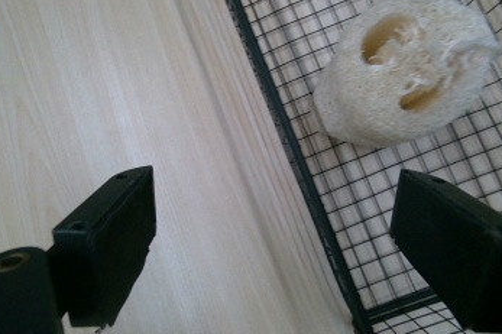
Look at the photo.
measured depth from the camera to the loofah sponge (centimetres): 13.4
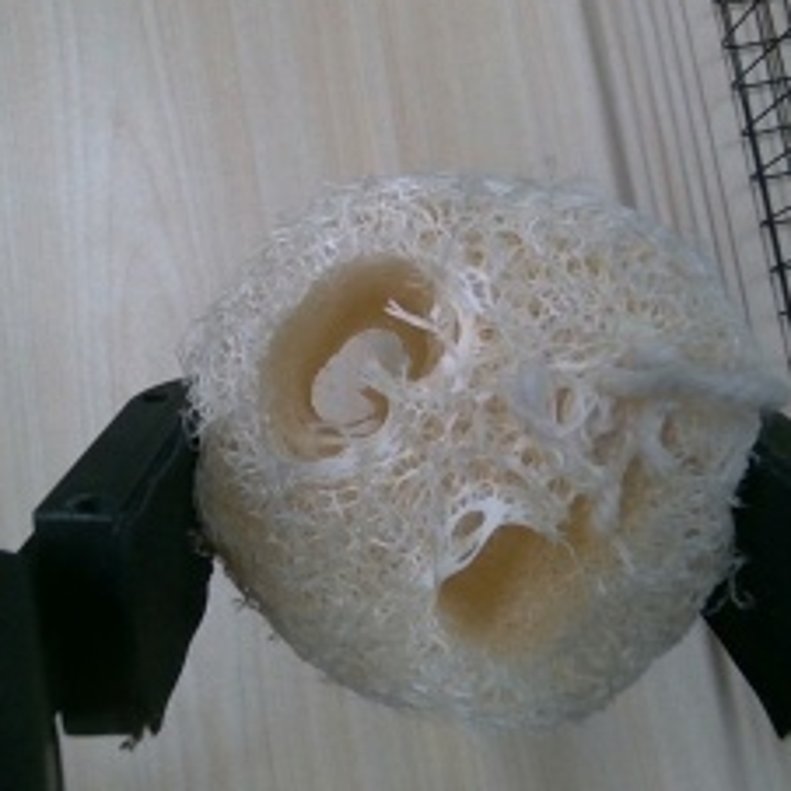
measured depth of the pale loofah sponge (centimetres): 7.7
